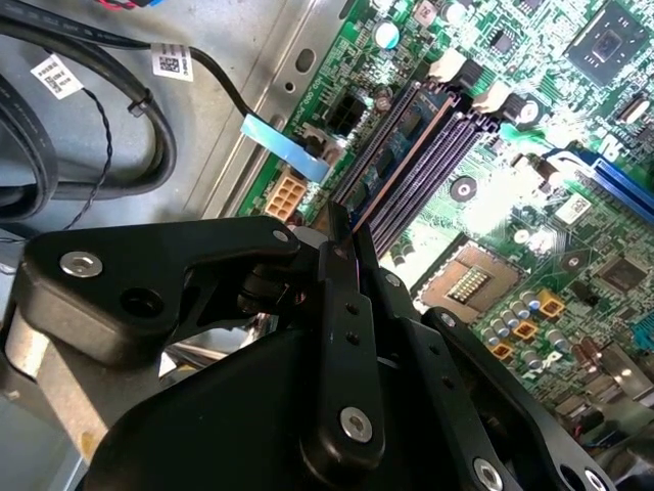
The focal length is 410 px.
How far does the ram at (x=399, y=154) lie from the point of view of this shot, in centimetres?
~16.4 centimetres
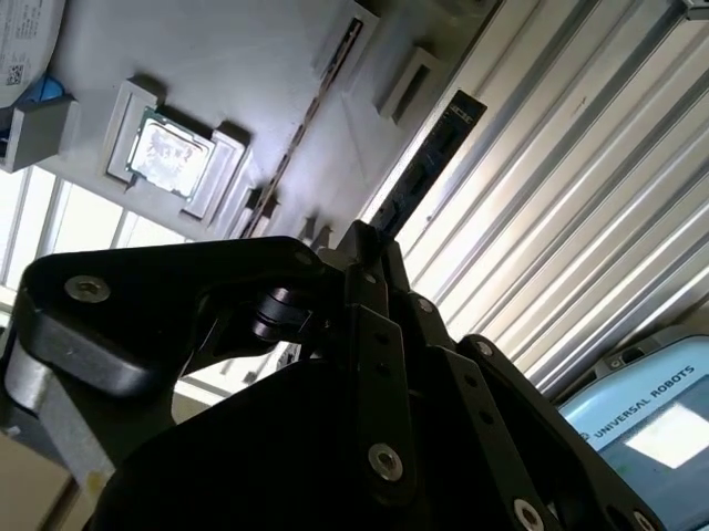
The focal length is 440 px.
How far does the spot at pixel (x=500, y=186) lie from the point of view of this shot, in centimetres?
~25.6 centimetres
